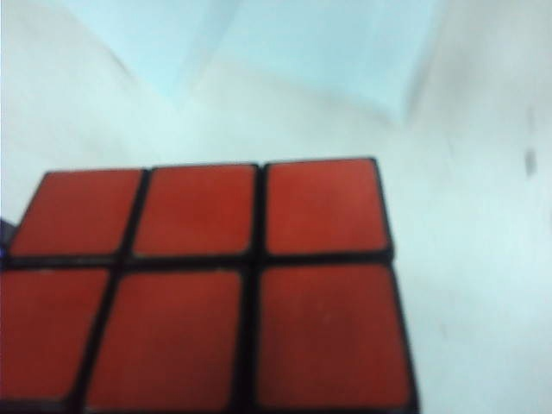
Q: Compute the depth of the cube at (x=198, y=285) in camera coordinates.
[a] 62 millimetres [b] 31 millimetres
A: a
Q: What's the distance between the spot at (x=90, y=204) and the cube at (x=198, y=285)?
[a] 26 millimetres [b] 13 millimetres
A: a
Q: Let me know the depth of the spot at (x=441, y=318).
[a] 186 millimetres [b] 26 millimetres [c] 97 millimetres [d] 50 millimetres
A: a
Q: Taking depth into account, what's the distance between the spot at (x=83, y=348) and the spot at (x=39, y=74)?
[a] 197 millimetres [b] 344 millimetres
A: a
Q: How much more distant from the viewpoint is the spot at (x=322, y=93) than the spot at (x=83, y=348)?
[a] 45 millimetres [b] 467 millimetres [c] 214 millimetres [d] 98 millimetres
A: d
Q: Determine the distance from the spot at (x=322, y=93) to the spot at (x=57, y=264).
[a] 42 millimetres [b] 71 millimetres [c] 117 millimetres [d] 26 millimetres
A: c
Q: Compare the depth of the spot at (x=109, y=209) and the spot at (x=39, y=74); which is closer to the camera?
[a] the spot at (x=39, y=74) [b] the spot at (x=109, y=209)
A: b
